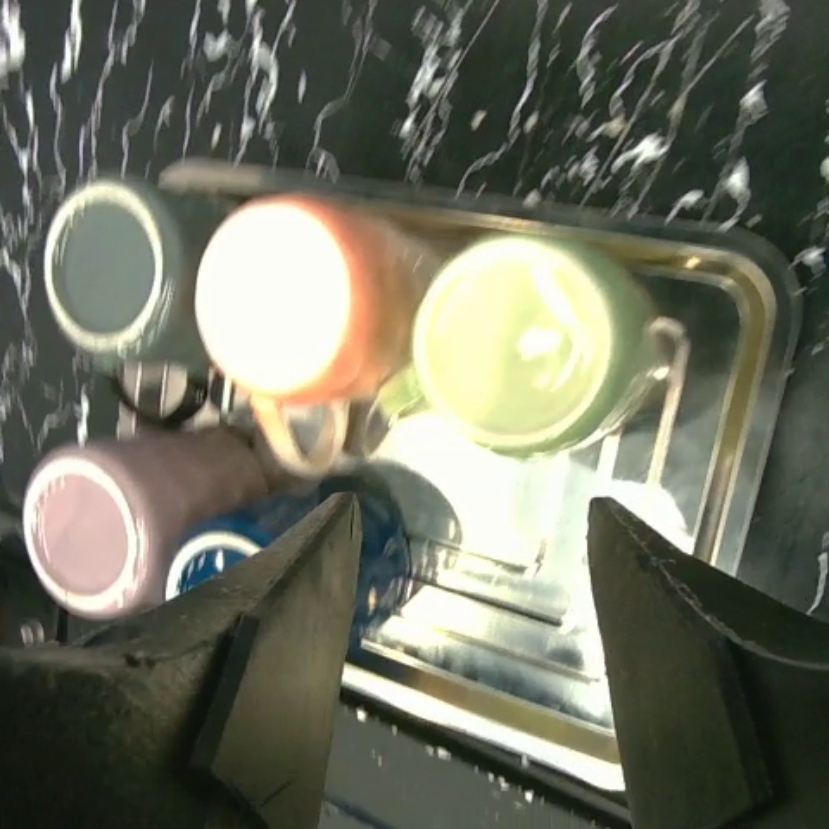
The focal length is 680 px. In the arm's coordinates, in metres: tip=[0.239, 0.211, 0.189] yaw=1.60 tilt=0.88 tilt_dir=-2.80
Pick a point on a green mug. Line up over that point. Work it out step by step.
Green mug: at (536, 344)
Spot straight below the gripper: (611, 447)
Error right in the image ≈ -0.010 m
Error up in the image ≈ 0.041 m
Image right, in the arm's axes = (cos(yaw), sin(yaw)) = (cos(1.60), sin(1.60)) = (-0.029, 1.000)
Image up, in the arm's axes = (-sin(yaw), cos(yaw)) = (-1.000, -0.029)
Move = error right × image right + error up × image up = -0.010 × (-0.029, 1.000) + 0.041 × (-1.000, -0.029) = (-0.041, -0.011) m
Goal = tip + move = (0.239, 0.211) + (-0.041, -0.011) = (0.198, 0.200) m
Length of the move = √((-0.041)² + (-0.011)²) = 0.042 m
Lined up to begin with (within 0.02 m)? 0.042 ≥ 0.02, so no
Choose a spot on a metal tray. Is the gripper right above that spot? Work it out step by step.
Metal tray: at (491, 655)
Spot straight below the gripper: (611, 447)
Error right in the image ≈ -0.061 m
Error up in the image ≈ -0.107 m
Image right, in the arm's axes = (cos(yaw), sin(yaw)) = (cos(1.60), sin(1.60)) = (-0.029, 1.000)
Image up, in the arm's axes = (-sin(yaw), cos(yaw)) = (-1.000, -0.029)
Move = error right × image right + error up × image up = -0.061 × (-0.029, 1.000) + (-0.107) × (-1.000, -0.029) = (0.109, -0.058) m
Goal = tip + move = (0.239, 0.211) + (0.109, -0.058) = (0.348, 0.153) m
Length of the move = √(0.109² + (-0.058)²) = 0.123 m
Lined up (within 0.02 m)? 0.123 ≥ 0.02, so no
